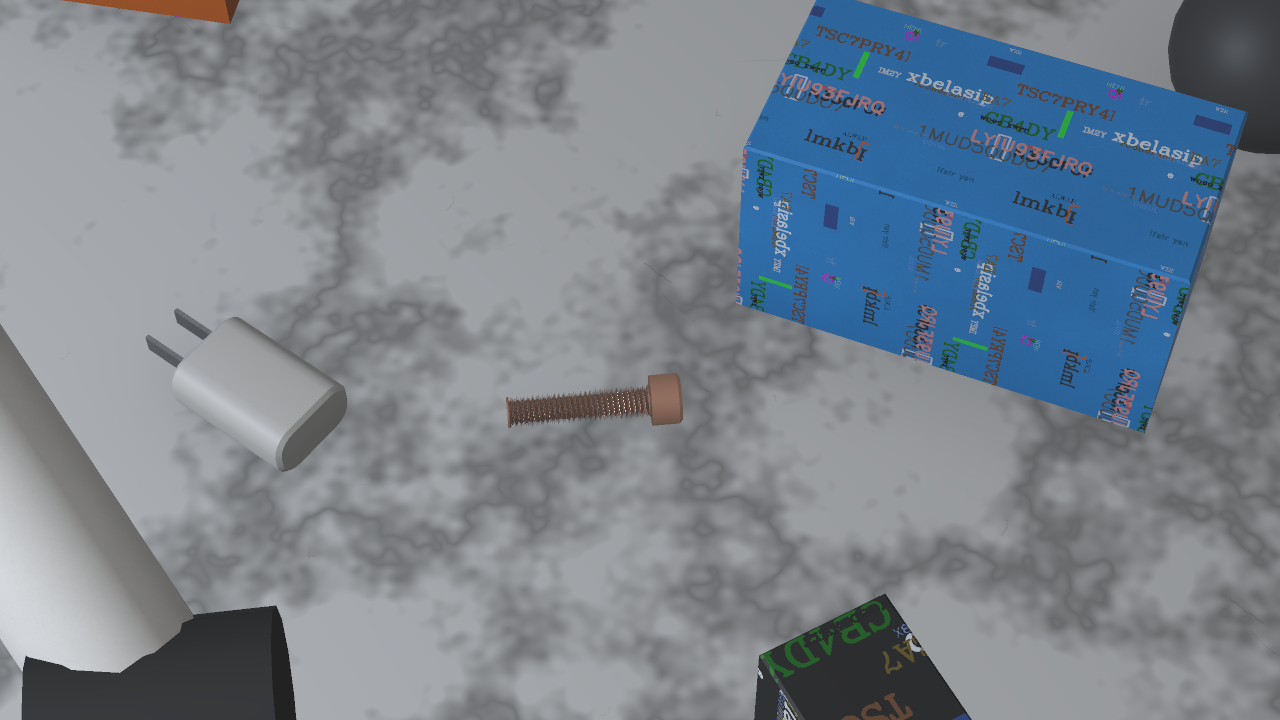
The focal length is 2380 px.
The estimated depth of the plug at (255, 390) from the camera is 71.5 cm.
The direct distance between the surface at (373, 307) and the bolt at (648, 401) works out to 9.8 cm.
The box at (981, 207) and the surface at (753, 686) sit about 15.2 cm from each other.
